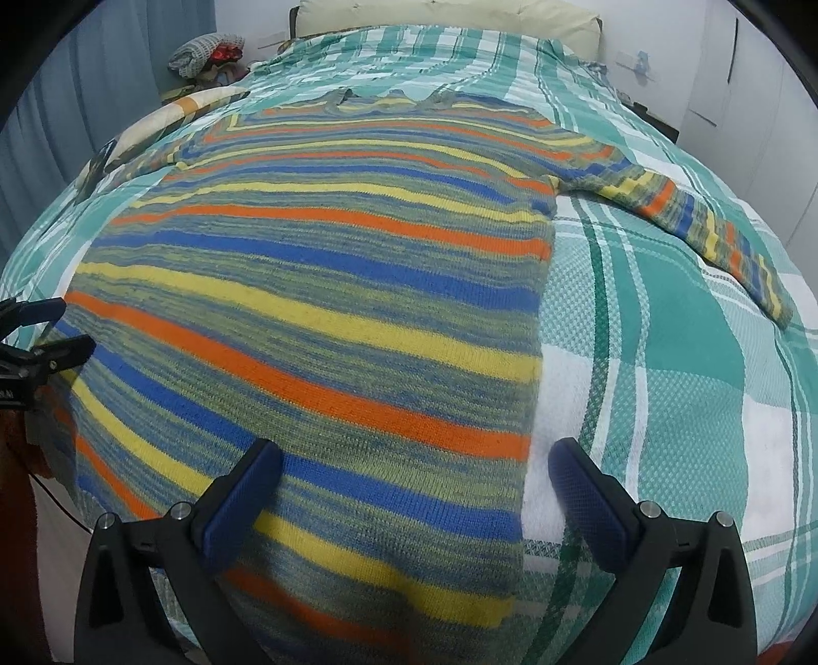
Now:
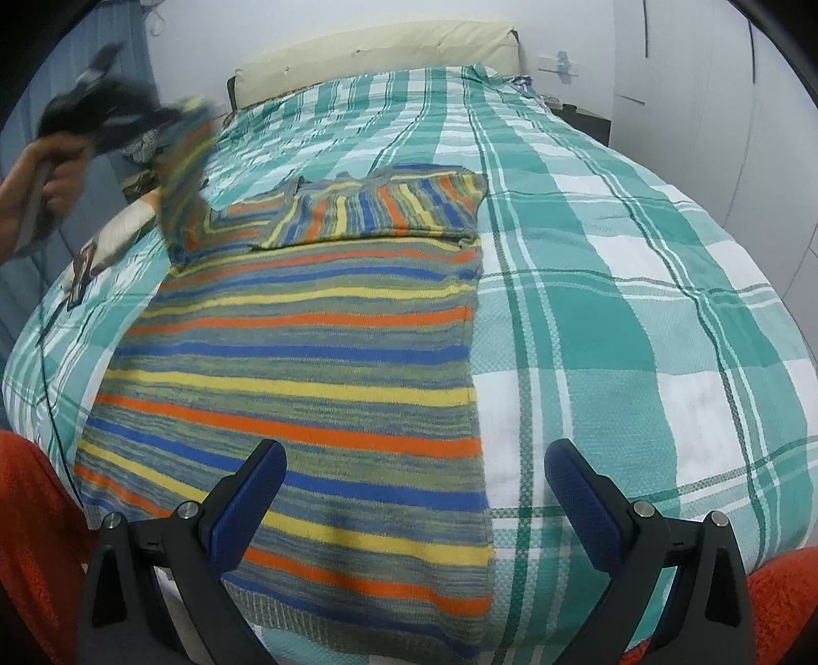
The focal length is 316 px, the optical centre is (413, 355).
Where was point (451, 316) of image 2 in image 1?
[522, 248]
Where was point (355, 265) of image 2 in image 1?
[395, 168]
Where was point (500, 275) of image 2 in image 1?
[579, 222]
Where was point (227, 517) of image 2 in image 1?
on the gripper
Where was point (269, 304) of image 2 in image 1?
[274, 195]
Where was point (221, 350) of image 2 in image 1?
[197, 242]
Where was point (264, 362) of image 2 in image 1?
[243, 260]
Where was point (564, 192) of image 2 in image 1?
[644, 168]
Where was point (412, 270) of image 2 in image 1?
[470, 187]
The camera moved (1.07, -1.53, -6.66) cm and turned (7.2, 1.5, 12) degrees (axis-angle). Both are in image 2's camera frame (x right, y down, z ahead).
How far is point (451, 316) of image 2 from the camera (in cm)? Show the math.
Match in image 1: (522, 248)
Lens distortion: too large to triangulate
Depth by eye: about 20.6 cm
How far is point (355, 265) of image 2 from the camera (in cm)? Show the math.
Match in image 1: (395, 168)
Lens distortion: too large to triangulate
Depth by eye: about 25.7 cm
